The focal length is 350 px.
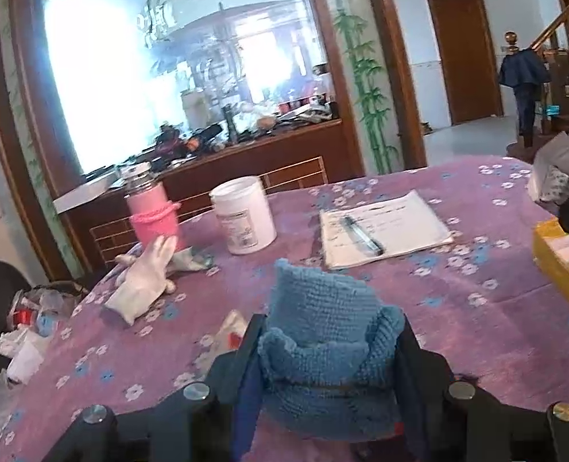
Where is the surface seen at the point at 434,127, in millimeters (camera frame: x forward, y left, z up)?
(4446, -2063, 1454)

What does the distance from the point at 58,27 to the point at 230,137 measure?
1.09 metres

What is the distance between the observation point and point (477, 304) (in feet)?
1.00

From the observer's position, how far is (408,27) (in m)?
3.95

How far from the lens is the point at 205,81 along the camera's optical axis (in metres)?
1.30

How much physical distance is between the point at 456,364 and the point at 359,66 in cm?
127.2

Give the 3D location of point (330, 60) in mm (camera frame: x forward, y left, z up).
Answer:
(1141, -149, 605)

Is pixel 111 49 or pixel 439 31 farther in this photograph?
pixel 439 31

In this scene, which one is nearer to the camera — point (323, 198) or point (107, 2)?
point (323, 198)

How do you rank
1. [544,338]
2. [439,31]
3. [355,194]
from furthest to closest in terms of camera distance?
[439,31] > [355,194] > [544,338]

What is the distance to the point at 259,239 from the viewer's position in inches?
22.34

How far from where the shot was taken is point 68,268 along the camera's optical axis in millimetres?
1527

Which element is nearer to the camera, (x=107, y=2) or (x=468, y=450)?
(x=468, y=450)

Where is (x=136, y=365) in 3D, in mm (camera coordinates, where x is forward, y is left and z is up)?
(373, 179, -158)

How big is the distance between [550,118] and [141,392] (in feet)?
11.88

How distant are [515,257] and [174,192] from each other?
1.12m

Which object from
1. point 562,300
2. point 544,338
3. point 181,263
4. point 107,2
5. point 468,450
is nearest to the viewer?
point 468,450

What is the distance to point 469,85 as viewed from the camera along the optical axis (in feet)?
13.81

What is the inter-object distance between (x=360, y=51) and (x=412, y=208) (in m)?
0.96

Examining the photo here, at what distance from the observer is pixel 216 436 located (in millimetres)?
68

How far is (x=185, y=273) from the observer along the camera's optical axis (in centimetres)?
56.8

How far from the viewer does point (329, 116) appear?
121.9cm

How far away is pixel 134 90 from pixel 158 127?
217mm
